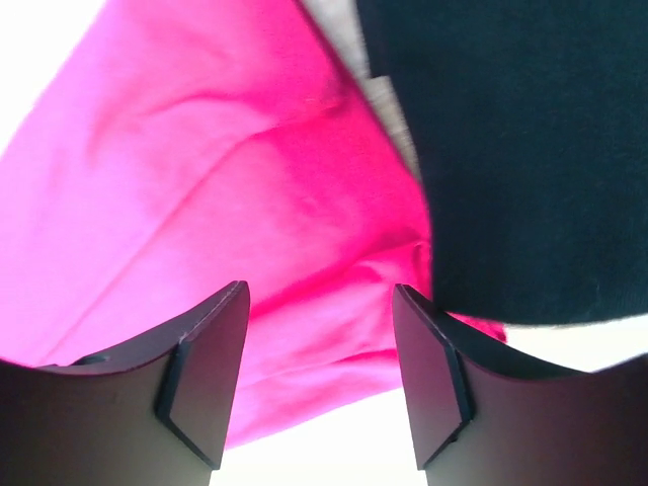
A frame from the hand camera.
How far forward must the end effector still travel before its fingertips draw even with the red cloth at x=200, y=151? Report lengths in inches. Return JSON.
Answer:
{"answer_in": 3.2}
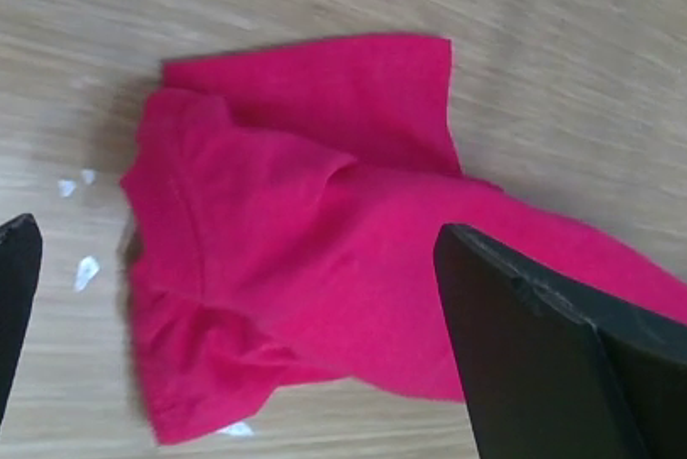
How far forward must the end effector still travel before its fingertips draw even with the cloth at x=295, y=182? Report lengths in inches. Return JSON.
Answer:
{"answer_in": 3.2}
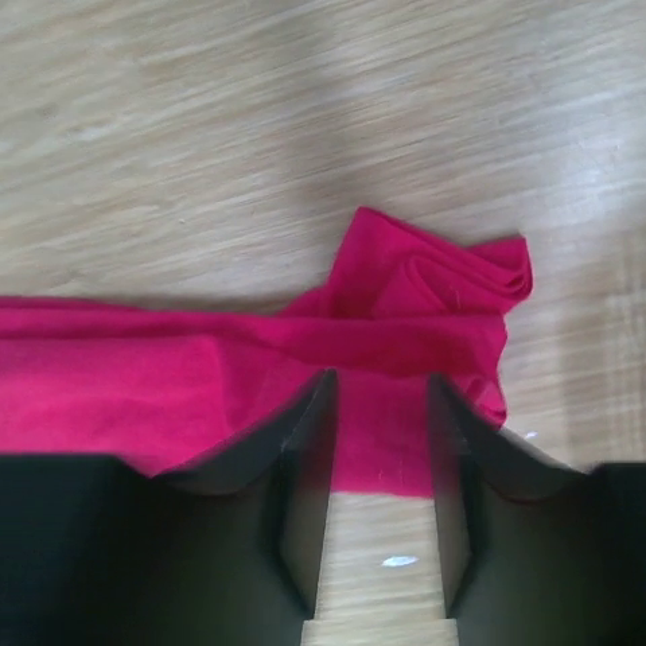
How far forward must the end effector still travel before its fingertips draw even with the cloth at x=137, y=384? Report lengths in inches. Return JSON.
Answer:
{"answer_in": 1.4}
